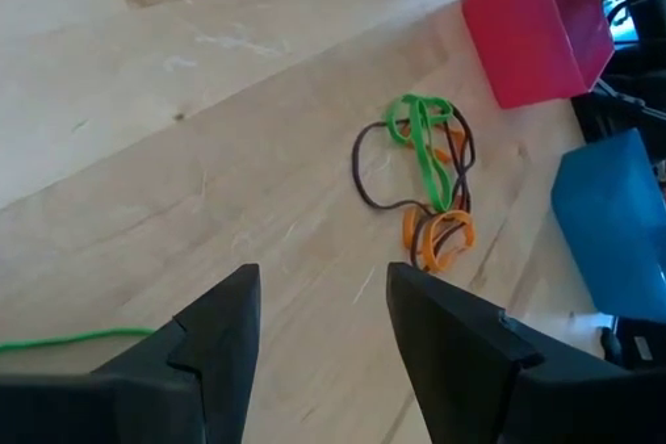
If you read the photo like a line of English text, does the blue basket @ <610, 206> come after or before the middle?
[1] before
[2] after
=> [2] after
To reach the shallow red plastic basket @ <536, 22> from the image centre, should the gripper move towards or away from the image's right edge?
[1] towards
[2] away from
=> [1] towards
